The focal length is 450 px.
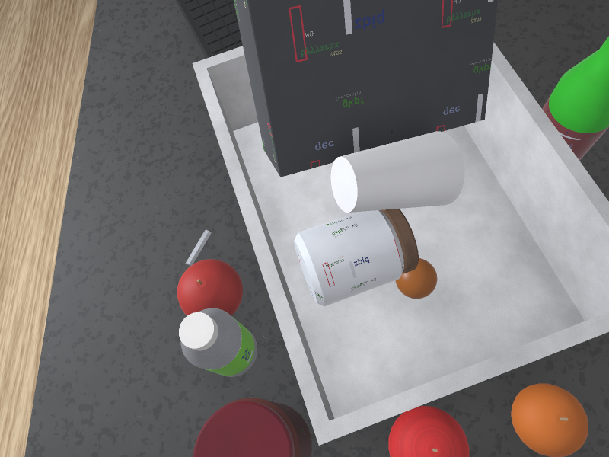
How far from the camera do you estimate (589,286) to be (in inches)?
17.12

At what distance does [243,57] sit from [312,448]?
0.413m

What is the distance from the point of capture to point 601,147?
21.26 inches

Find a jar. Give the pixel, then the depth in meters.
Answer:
(355, 254), 0.408 meters

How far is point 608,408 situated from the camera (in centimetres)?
43.4

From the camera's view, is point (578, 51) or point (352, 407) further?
point (578, 51)

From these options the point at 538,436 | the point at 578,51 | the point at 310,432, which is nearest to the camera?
the point at 538,436

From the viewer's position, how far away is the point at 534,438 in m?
0.392

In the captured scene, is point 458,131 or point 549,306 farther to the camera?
point 458,131

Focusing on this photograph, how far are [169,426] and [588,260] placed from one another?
1.449ft

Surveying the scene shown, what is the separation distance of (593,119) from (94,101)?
2.009ft

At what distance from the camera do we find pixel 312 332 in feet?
1.598

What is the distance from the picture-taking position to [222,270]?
469 millimetres

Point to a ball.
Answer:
(418,280)

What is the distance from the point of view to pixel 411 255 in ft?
1.379

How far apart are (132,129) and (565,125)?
0.520 m

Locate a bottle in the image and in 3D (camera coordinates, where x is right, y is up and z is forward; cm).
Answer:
(217, 343), at (-7.5, -9.8, 39.0)

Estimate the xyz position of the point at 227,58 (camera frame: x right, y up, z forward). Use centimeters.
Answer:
(-8.3, 18.5, 49.5)

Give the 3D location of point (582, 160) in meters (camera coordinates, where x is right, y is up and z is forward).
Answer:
(0.328, 0.080, 0.536)

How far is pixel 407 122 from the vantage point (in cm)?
42.6
